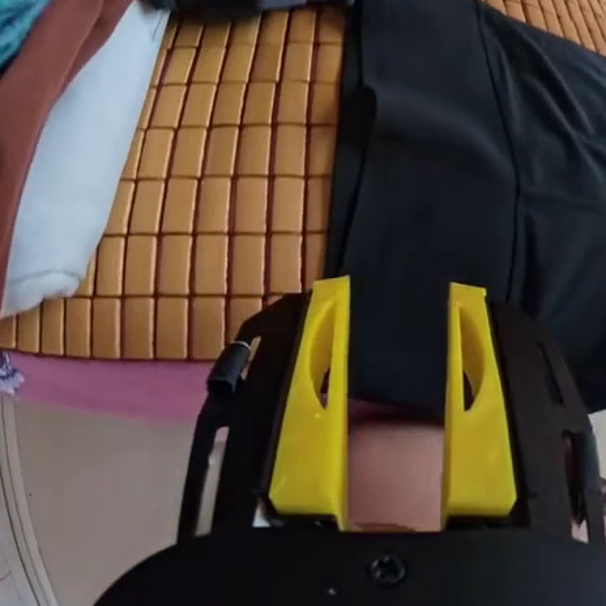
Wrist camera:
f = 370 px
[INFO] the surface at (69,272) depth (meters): 0.196
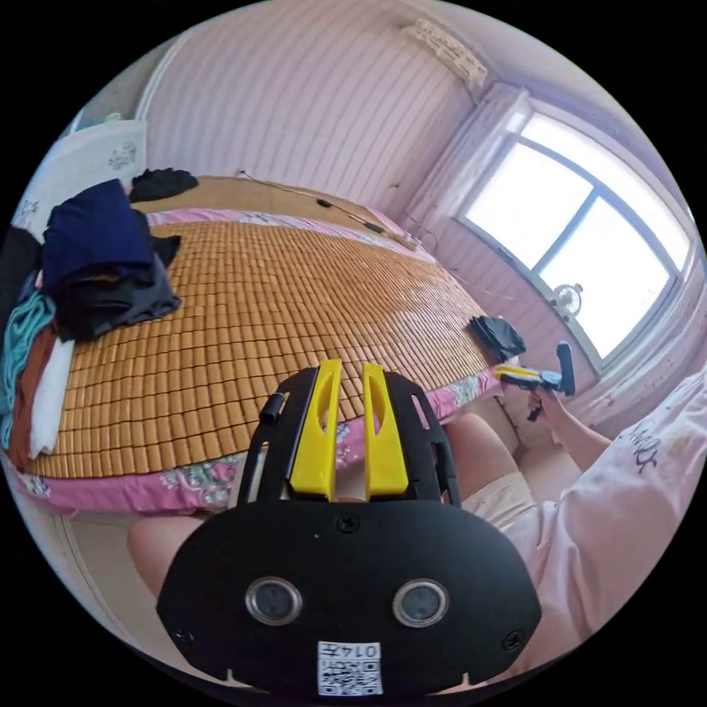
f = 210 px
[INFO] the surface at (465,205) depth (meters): 1.671
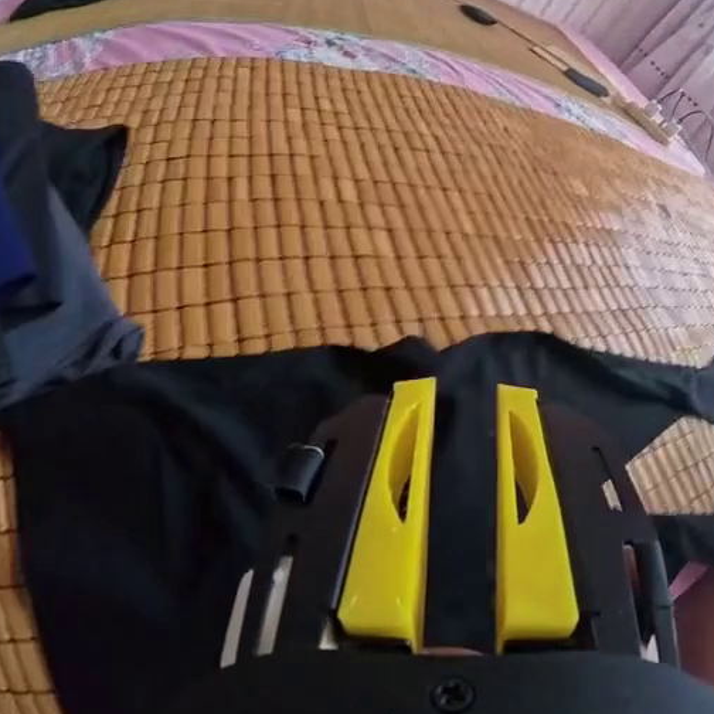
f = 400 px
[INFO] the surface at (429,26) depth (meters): 0.844
